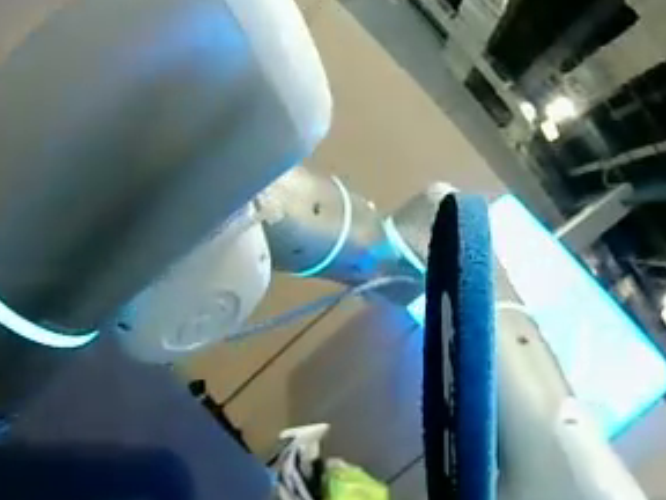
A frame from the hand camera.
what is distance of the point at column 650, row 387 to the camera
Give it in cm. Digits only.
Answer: 137.5
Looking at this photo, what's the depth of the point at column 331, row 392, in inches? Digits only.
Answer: 86.9
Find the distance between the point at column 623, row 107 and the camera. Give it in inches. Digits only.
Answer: 191.3
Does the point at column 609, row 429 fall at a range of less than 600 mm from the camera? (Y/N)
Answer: N
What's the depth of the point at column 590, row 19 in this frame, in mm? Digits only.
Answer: 4412
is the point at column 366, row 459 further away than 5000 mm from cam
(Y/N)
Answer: N
